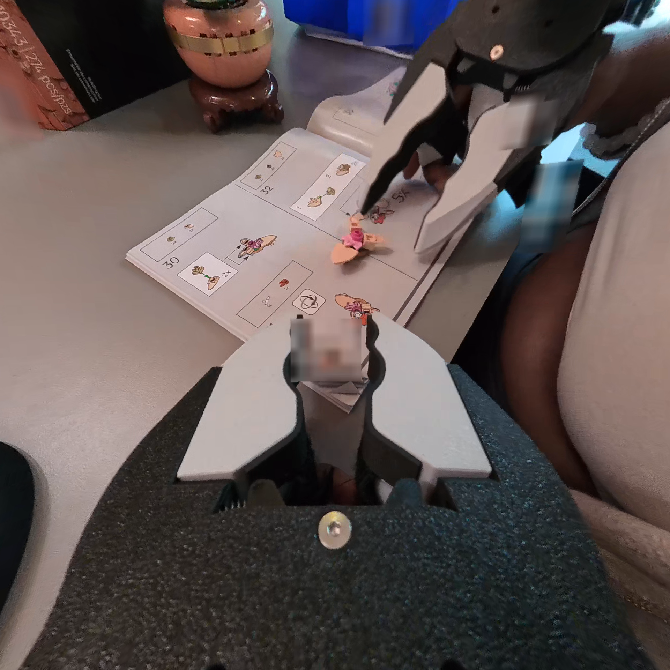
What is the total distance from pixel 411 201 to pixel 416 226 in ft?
0.093

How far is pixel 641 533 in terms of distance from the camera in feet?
0.370

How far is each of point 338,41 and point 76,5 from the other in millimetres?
282

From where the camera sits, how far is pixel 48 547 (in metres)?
0.115

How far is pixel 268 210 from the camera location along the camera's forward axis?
0.214 m

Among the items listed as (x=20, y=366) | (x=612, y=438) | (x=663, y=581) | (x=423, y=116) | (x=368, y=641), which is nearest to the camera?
(x=368, y=641)

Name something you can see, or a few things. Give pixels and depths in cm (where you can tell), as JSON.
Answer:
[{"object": "blue bin", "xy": [362, 18]}, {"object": "built pink lego vase", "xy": [221, 54], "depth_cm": 21.2}, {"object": "small lego flower", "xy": [357, 243], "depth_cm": 18.7}, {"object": "grey table", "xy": [90, 253], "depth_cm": 18.7}, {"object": "open instruction booklet", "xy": [217, 253], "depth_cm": 19.2}]

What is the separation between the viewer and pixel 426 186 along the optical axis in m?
0.235

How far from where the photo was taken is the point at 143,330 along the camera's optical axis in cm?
16.3

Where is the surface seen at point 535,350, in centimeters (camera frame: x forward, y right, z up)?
(19.2, 13.7, -1.0)

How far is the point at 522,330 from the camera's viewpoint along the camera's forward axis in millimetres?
203

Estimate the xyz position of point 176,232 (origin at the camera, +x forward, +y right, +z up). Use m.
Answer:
(0.199, -0.113, 0.073)

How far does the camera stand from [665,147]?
0.149 metres

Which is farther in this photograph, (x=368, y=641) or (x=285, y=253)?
(x=285, y=253)

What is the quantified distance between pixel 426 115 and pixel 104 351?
236 mm

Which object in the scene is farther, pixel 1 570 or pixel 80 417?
pixel 80 417

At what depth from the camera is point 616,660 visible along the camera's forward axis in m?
0.039

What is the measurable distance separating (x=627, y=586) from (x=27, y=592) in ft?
0.801
